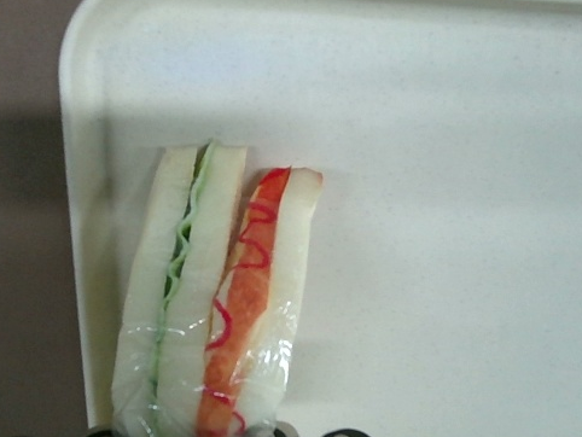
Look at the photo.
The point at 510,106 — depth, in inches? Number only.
6.9

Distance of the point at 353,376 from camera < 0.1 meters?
no

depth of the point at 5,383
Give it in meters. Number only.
0.174

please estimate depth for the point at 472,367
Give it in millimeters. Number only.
199

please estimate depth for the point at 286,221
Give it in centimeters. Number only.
14.1

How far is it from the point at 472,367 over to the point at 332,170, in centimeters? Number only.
10.5

